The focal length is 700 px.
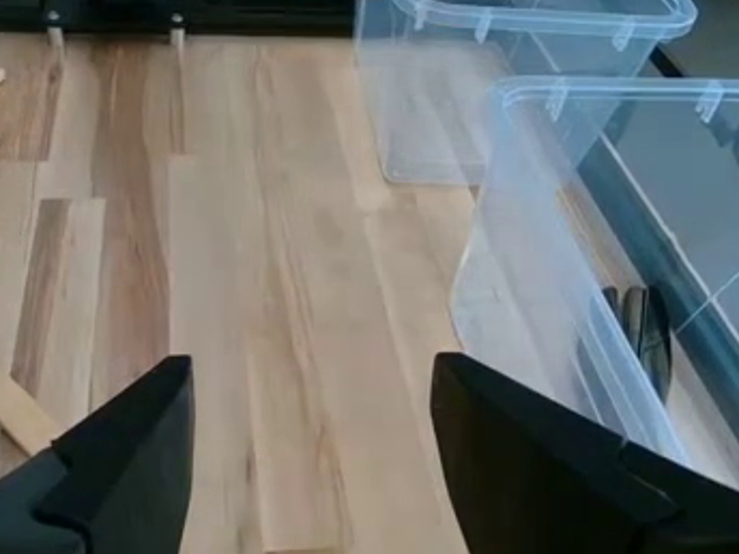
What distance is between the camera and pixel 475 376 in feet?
0.325

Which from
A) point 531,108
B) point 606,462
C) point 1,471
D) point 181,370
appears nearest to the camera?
point 606,462

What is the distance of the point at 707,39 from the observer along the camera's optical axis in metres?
2.791

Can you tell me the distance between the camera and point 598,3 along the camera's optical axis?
1.769ft

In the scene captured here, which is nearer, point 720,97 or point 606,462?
point 606,462

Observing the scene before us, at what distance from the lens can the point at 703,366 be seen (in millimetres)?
466

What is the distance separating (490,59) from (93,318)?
0.966 ft

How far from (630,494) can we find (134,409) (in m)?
0.053

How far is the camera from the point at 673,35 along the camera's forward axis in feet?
1.487

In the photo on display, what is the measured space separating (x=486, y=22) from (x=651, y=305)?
21.5cm

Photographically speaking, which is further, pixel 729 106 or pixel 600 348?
pixel 729 106

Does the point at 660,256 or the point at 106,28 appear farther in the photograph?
the point at 106,28

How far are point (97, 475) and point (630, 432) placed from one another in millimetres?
220

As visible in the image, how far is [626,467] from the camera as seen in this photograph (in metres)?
0.074

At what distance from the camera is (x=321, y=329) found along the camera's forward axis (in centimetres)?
43.0

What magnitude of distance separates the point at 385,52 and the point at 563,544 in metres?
0.463

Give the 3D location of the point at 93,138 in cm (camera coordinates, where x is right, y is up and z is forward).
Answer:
(-21.1, 10.6, 50.6)

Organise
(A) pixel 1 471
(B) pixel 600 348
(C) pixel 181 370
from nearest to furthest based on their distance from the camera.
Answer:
(C) pixel 181 370, (B) pixel 600 348, (A) pixel 1 471

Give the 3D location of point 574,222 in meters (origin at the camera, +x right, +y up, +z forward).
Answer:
(0.148, 0.041, 0.543)

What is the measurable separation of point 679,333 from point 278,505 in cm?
28.7

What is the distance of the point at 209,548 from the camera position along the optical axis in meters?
0.329

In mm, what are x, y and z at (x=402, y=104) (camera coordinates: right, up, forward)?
(21, 118, 481)

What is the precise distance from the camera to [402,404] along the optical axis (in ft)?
1.334
